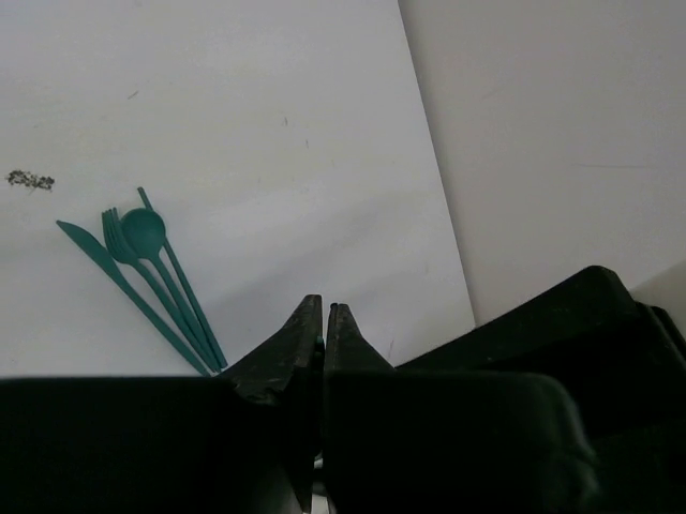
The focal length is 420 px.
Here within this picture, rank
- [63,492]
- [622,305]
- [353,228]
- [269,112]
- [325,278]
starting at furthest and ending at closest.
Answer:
[353,228], [325,278], [269,112], [622,305], [63,492]

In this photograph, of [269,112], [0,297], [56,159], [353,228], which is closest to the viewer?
[0,297]

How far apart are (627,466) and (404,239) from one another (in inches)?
20.49

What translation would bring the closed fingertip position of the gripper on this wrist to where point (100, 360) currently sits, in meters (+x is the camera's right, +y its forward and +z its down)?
(-0.195, 0.196, 0.066)

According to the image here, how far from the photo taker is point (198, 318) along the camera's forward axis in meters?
0.40

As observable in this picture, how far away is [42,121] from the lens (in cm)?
32.8

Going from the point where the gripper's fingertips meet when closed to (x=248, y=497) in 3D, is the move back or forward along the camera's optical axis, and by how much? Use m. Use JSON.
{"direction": "back", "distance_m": 0.100}

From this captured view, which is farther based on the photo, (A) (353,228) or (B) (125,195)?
(A) (353,228)

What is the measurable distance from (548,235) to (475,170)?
149 millimetres

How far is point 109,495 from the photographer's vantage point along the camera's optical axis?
29 millimetres

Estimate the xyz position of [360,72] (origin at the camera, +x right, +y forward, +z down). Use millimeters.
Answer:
(25, 583, -263)

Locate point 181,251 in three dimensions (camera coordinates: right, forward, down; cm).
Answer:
(-15.3, 39.8, -0.9)

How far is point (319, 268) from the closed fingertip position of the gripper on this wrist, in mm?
364

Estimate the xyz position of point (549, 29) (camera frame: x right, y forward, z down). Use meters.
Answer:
(0.267, 0.540, -0.300)

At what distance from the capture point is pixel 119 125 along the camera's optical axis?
0.37 m

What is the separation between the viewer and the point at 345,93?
0.56 m

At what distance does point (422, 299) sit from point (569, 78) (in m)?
0.36

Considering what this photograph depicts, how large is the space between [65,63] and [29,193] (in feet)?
0.37

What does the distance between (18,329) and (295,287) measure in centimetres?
25.7

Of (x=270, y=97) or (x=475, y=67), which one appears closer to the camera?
(x=270, y=97)

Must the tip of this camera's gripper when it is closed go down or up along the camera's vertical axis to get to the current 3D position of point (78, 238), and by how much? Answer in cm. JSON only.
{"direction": "up", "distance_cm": 3.5}

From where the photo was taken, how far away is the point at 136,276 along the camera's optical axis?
368mm

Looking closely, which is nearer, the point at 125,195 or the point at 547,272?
the point at 125,195

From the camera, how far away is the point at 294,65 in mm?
504

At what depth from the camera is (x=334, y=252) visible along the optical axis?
531mm

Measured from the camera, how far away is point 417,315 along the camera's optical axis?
0.64 meters

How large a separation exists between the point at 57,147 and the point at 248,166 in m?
0.17
